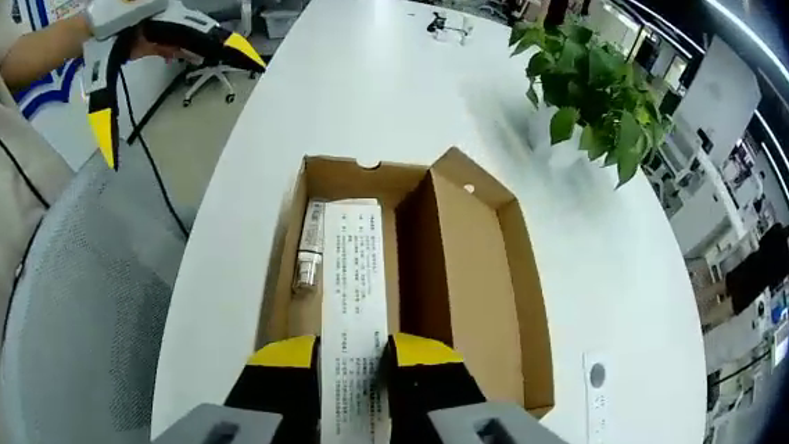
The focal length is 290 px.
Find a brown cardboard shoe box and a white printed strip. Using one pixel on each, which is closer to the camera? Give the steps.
Brown cardboard shoe box: at (461, 268), depth ≈ 28.0 cm
White printed strip: at (354, 304), depth ≈ 11.6 cm
Comparison: 11.6 < 28.0
Closer to the camera: white printed strip
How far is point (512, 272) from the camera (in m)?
0.348
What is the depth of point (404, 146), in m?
0.496
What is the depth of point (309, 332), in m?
0.298
